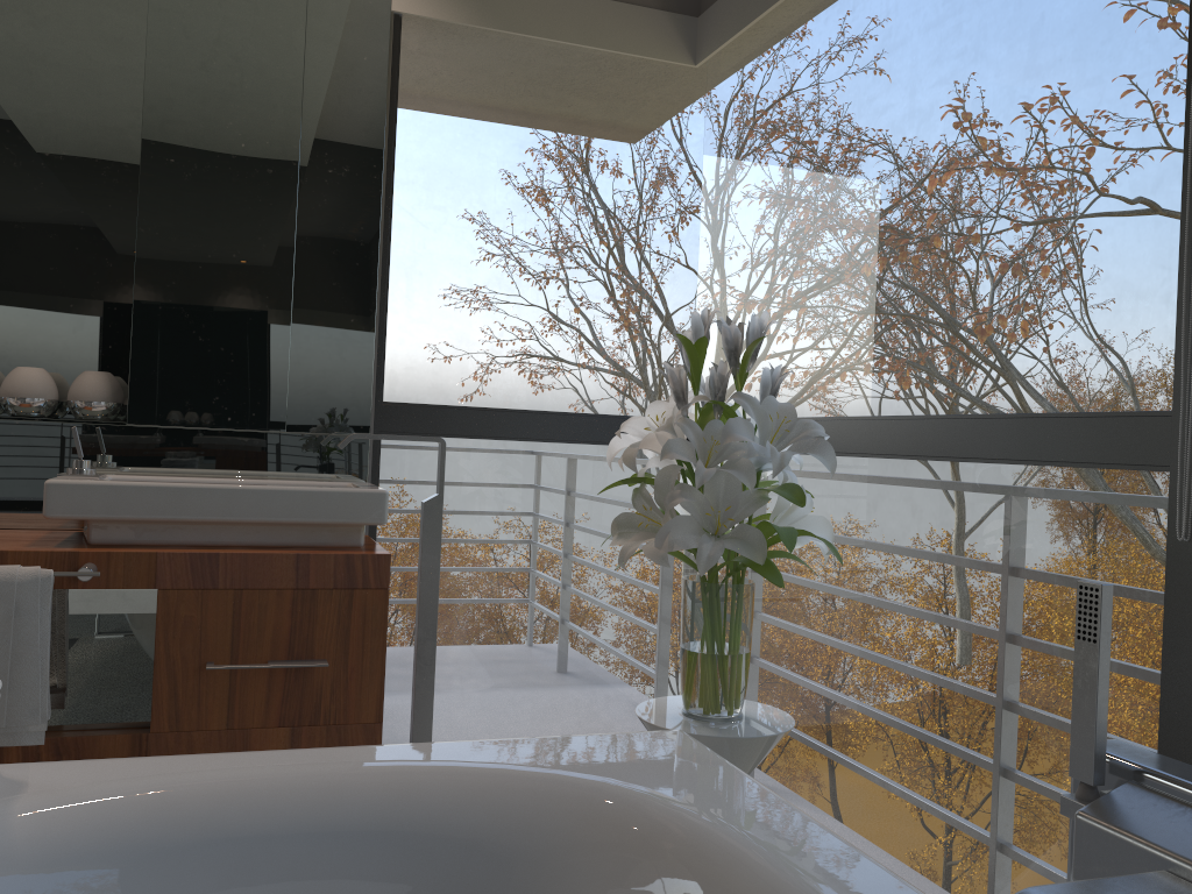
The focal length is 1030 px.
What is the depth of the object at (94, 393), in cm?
273.8
